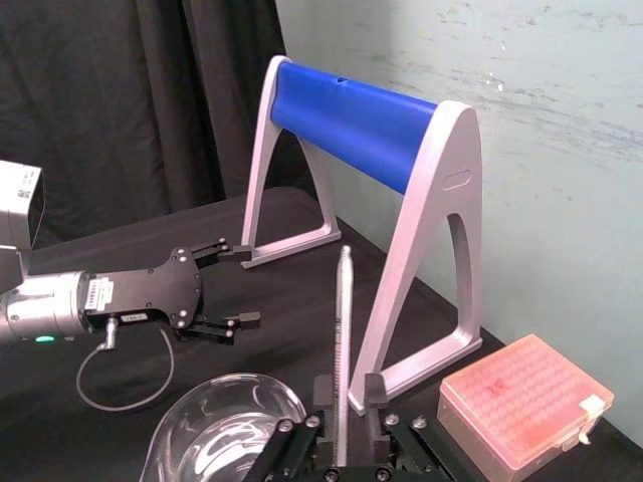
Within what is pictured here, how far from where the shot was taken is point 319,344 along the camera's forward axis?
0.453 metres

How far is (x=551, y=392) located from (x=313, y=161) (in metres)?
0.414

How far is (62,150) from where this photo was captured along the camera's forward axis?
3.526 ft

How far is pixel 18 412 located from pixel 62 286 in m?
0.165

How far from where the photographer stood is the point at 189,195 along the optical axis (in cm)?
106.0

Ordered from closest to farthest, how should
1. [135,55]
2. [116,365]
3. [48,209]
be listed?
[116,365] < [135,55] < [48,209]

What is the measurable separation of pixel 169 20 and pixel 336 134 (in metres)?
0.723

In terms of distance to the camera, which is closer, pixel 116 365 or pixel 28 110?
pixel 116 365

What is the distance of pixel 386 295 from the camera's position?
1.063 ft

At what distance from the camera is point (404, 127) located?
11.81 inches

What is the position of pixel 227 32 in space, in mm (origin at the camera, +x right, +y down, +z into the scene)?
(-201, -441, 806)

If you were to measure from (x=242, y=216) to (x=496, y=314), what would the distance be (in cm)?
54.7

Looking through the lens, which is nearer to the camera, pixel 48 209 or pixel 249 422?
pixel 249 422

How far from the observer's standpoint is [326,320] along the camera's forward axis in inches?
19.11

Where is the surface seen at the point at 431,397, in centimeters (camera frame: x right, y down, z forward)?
(10.5, 14.9, 39.1)

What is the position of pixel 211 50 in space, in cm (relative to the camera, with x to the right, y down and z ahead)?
(-23.4, -40.5, 80.8)

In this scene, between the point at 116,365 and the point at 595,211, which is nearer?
the point at 116,365

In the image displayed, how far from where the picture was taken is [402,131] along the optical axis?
11.91 inches

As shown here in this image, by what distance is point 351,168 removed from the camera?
1.129 m

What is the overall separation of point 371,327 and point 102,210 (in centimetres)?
110.4

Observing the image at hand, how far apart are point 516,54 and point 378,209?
531mm

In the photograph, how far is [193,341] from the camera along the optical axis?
461 mm

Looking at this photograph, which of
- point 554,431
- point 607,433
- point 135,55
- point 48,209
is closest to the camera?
point 554,431
